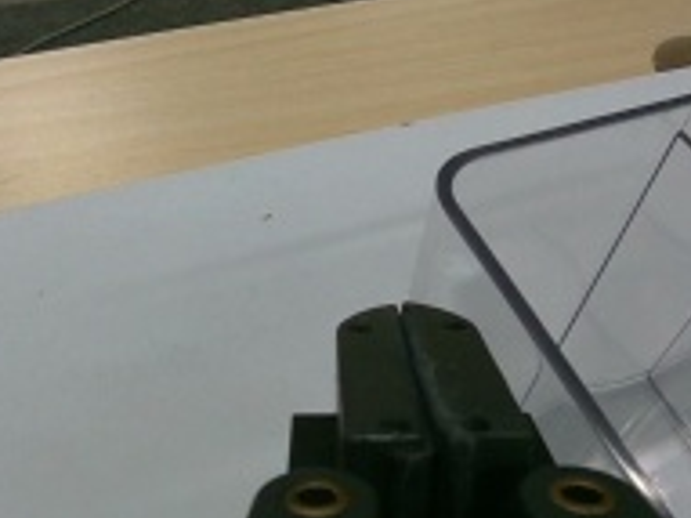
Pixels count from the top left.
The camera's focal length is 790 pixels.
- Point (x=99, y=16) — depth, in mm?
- 1441 mm
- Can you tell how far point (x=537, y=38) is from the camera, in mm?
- 337 mm
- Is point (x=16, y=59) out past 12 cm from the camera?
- Yes
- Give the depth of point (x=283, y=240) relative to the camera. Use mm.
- 225 mm
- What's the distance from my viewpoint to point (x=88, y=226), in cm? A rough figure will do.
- 22 cm
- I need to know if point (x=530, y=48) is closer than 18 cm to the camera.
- No
